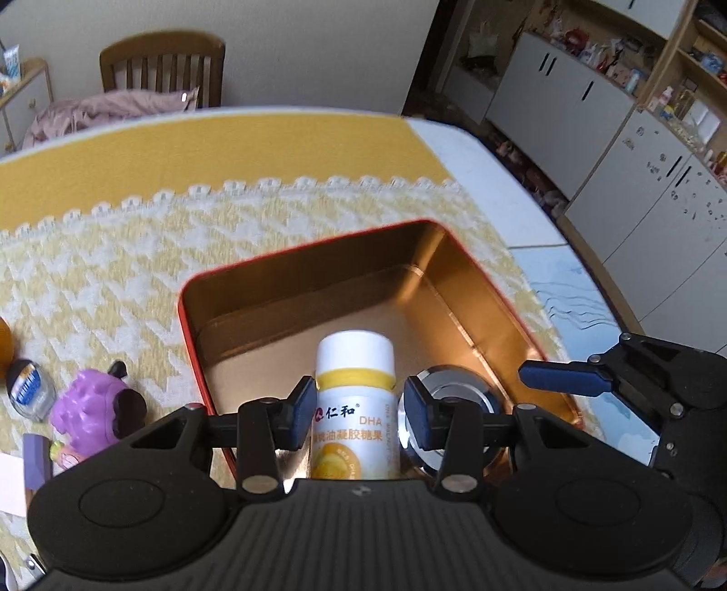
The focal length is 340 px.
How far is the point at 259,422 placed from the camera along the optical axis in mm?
87

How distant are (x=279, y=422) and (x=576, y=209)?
2.169 metres

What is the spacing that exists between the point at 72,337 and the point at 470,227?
38.4cm

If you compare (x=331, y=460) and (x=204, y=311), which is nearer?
(x=331, y=460)

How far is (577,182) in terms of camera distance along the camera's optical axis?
164.6 centimetres

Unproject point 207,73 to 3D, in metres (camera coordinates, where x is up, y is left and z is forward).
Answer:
(0.629, 0.418, 0.708)

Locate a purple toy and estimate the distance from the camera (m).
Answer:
[93, 409], 0.129 m

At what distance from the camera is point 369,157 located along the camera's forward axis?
37.7 centimetres

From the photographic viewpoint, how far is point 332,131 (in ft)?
1.298

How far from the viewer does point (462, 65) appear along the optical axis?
2270 millimetres

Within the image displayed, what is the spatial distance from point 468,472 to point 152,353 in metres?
0.211

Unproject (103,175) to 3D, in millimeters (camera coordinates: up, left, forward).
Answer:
(140, 281, 275)

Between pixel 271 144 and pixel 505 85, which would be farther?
pixel 505 85

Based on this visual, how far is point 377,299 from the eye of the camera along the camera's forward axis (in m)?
0.258

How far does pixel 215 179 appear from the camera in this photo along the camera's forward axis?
30.0cm

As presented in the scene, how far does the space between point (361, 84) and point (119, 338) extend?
3.841ft

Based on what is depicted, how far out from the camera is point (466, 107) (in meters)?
2.366

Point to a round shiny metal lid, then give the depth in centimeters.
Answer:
(459, 391), 19.7 centimeters

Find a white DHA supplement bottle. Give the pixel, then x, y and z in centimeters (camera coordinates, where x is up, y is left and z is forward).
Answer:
[355, 409], at (-5.1, 0.2, 15.7)

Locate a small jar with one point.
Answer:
(30, 387)

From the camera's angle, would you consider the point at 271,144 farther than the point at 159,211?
Yes
